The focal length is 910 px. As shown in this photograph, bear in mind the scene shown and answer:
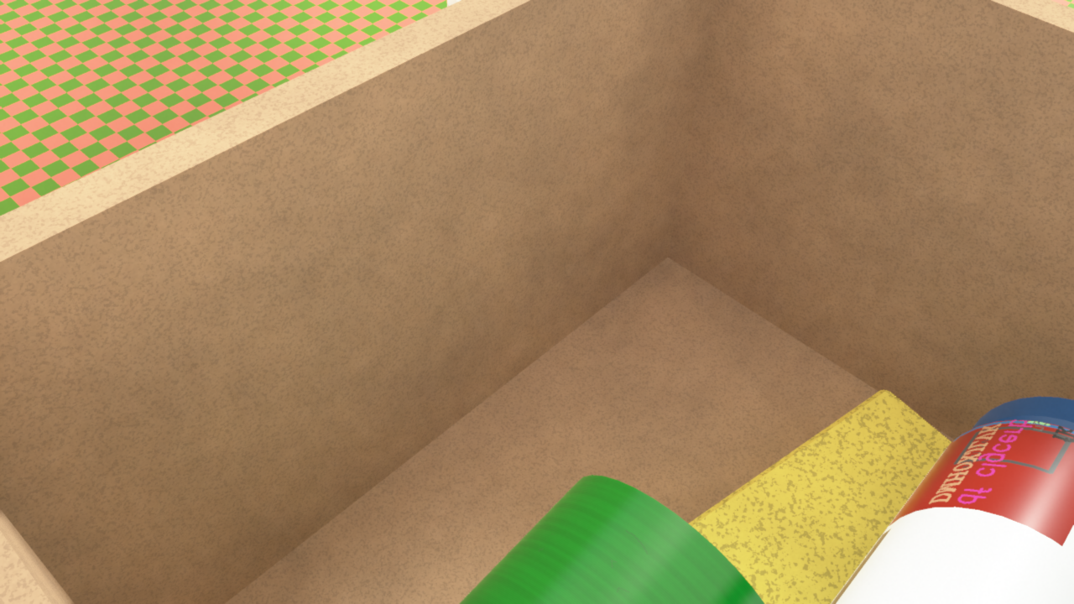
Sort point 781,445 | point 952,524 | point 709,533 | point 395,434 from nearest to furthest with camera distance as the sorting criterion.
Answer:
point 952,524
point 709,533
point 395,434
point 781,445

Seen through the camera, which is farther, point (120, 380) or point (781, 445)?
point (781, 445)

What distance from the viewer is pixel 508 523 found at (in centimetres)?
33.0

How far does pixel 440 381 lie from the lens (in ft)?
1.094

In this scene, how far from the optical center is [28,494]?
21.8cm

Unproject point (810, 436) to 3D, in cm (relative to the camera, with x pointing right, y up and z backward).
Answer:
(10.8, -5.3, -36.0)

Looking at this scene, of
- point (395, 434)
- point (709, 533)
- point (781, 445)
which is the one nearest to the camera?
point (709, 533)

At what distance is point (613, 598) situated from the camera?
8.04 inches

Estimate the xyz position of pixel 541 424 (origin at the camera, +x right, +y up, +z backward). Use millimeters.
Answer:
(2, -48, -360)

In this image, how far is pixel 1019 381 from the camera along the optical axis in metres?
0.325

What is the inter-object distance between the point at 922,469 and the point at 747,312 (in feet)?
0.386

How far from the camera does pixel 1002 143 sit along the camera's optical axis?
0.283 meters

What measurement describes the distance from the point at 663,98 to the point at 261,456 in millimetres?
192

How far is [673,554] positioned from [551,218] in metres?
0.151

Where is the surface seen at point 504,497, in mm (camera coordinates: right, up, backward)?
(-12, -72, -337)

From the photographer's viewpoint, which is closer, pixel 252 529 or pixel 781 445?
pixel 252 529

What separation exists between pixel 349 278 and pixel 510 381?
126mm

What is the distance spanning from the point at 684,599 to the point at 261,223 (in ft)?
0.444

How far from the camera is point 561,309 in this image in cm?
37.5

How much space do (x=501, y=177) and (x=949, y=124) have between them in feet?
0.476

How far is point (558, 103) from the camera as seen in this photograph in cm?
29.4

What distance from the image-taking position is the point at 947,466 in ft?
0.812
